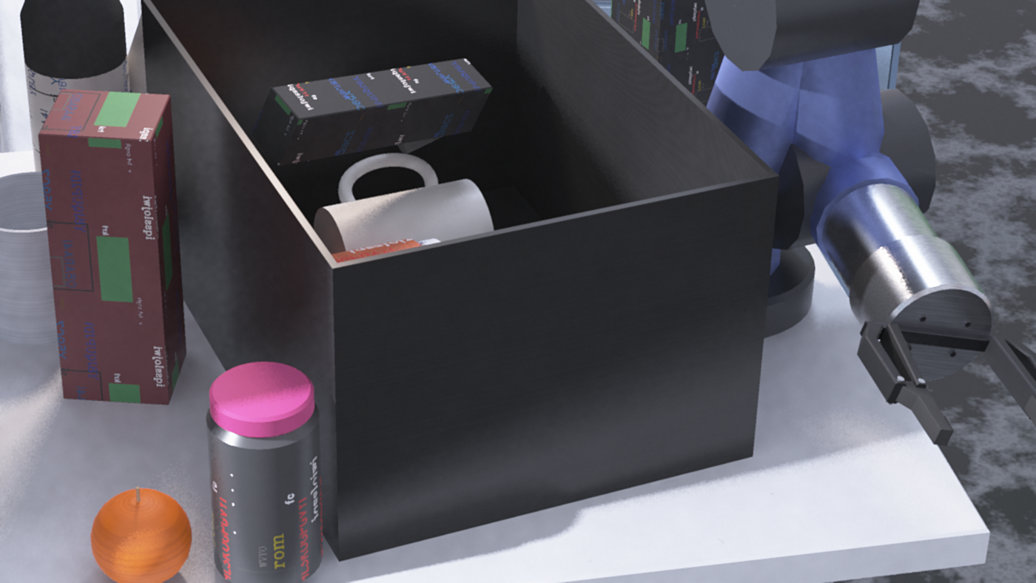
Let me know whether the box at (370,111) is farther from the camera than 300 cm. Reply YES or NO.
NO.
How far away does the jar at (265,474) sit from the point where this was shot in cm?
144 cm.
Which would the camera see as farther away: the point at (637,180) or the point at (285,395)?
The point at (637,180).
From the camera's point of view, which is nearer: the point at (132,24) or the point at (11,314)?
The point at (11,314).
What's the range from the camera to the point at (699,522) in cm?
156 cm.
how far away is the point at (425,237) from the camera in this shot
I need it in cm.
173 cm.
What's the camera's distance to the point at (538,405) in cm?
152 cm.
